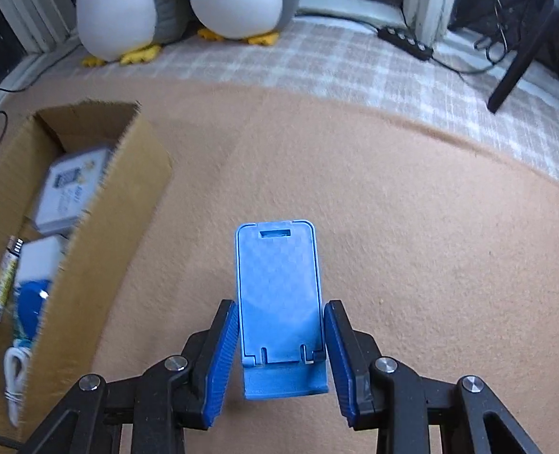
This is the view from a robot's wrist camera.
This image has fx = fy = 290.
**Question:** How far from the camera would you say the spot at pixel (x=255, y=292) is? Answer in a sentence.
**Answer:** The camera depth at the spot at pixel (x=255, y=292) is 11.6 centimeters.

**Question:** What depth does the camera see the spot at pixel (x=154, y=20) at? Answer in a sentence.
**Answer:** The distance between the camera and the spot at pixel (x=154, y=20) comes out to 27.1 centimeters.

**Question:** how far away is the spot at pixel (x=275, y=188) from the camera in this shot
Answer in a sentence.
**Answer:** The depth of the spot at pixel (x=275, y=188) is 20.0 centimeters.

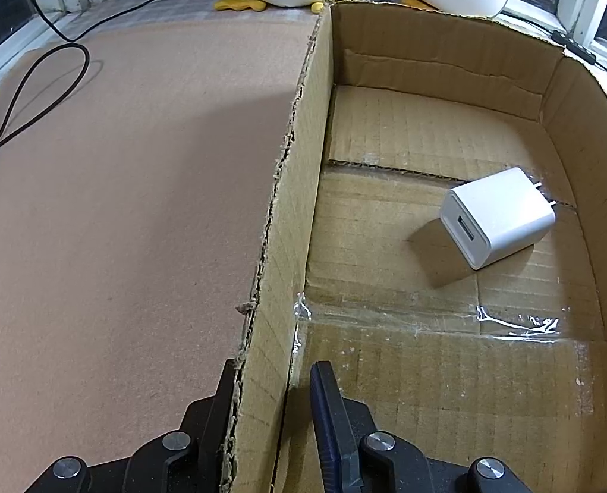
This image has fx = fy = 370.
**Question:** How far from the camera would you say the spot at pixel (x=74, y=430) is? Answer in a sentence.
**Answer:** The camera depth at the spot at pixel (x=74, y=430) is 11.7 centimeters.

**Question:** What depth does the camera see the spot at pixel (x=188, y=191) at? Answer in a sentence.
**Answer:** The distance between the camera and the spot at pixel (x=188, y=191) comes out to 18.3 centimeters.

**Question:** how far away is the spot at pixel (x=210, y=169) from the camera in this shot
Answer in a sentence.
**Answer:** The depth of the spot at pixel (x=210, y=169) is 19.2 centimeters.

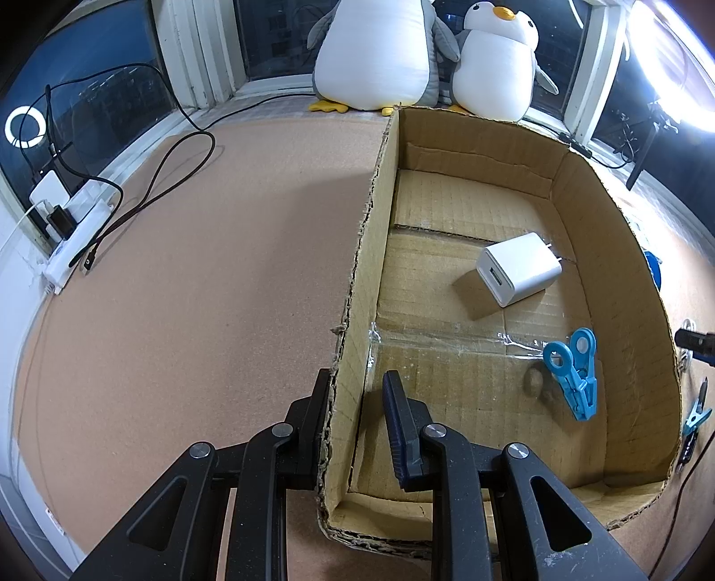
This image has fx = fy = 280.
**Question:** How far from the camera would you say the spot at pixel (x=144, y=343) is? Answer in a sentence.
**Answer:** The camera depth at the spot at pixel (x=144, y=343) is 14.6 centimeters.

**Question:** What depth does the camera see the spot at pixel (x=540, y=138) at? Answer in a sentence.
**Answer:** The distance between the camera and the spot at pixel (x=540, y=138) comes out to 16.5 centimeters.

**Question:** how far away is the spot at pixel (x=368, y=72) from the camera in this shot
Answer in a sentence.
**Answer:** The depth of the spot at pixel (x=368, y=72) is 25.4 centimeters.

